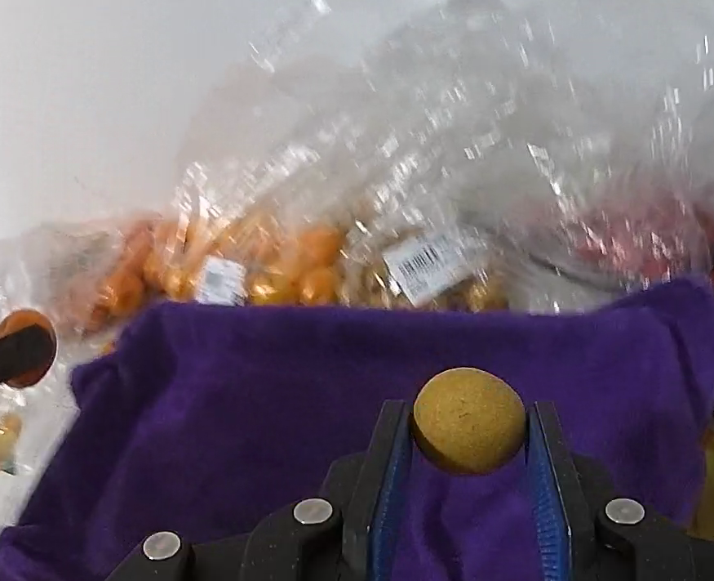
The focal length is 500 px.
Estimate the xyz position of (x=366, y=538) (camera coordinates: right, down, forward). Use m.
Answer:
(0.000, 0.039, 0.073)

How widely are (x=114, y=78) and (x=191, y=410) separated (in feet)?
1.049

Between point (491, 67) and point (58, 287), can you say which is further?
point (58, 287)

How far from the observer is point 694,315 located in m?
0.195

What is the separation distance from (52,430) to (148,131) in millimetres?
276

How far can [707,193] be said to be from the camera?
0.629ft

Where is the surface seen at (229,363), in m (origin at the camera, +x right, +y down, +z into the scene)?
(-0.084, 0.047, 0.320)

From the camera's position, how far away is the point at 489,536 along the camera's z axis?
0.615ft

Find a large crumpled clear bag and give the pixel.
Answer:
(540, 124)

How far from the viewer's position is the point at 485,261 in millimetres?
272

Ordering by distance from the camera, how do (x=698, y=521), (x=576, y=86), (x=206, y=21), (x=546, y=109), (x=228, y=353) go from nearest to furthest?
(x=698, y=521) < (x=576, y=86) < (x=546, y=109) < (x=228, y=353) < (x=206, y=21)

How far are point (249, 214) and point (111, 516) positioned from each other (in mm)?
236

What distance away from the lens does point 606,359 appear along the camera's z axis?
214mm

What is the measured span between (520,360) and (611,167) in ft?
0.382

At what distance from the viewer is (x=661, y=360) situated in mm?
191

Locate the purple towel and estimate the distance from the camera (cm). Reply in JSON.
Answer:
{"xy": [263, 386], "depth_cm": 30.1}

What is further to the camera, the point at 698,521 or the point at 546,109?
the point at 546,109

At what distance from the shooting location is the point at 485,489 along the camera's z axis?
0.673 ft

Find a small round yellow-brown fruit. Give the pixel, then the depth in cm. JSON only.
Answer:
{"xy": [469, 421], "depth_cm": 10.9}

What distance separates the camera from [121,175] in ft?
1.560
